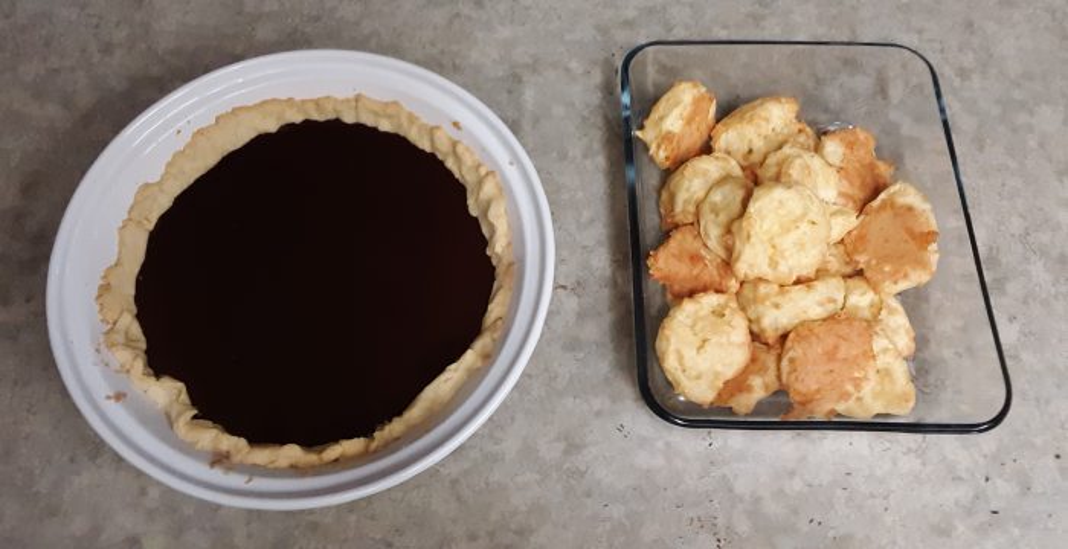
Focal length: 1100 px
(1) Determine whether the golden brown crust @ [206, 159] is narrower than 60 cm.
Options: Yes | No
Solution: Yes
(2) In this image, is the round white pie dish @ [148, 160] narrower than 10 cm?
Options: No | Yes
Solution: No
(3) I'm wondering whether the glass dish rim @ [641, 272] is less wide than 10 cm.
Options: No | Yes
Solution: No
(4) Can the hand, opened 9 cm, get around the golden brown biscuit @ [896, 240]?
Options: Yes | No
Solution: Yes
